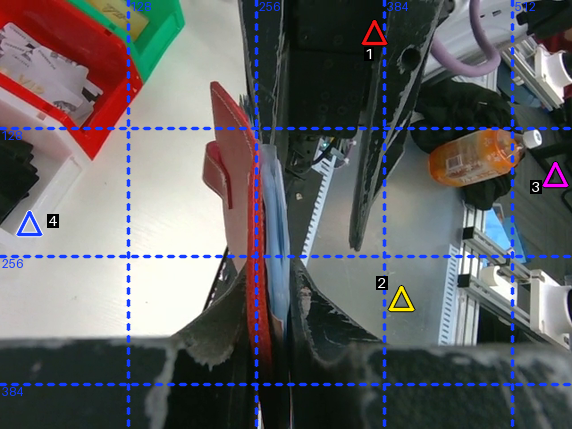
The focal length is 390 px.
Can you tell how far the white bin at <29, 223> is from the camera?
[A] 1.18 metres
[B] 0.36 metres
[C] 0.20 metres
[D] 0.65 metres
B
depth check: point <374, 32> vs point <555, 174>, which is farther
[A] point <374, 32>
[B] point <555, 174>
B
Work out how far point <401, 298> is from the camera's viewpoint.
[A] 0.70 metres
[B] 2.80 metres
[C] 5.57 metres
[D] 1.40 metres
A
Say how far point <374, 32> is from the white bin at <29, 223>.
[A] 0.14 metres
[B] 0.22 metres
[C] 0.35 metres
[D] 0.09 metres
C
